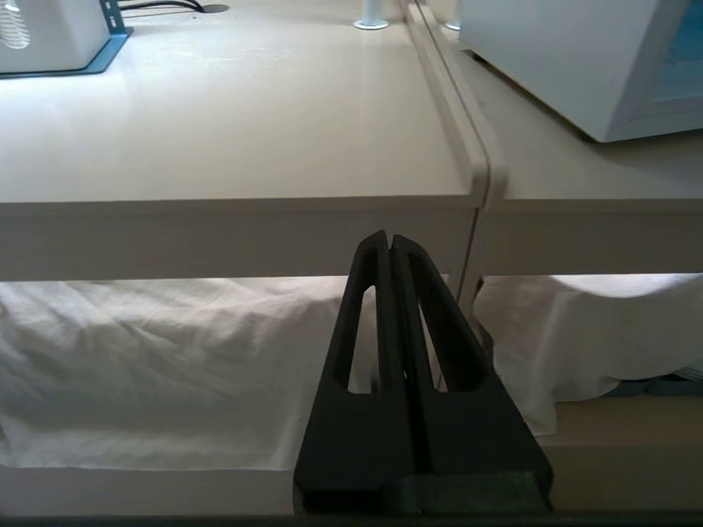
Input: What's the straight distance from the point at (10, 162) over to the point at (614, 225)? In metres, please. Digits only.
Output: 0.579
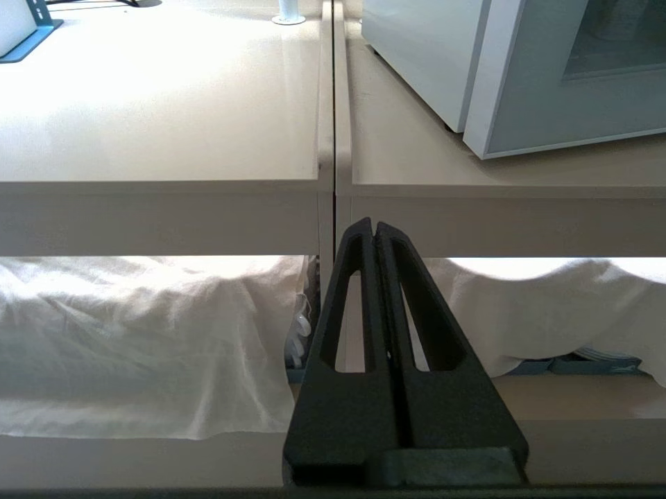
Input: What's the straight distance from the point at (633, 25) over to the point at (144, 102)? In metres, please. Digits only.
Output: 0.501
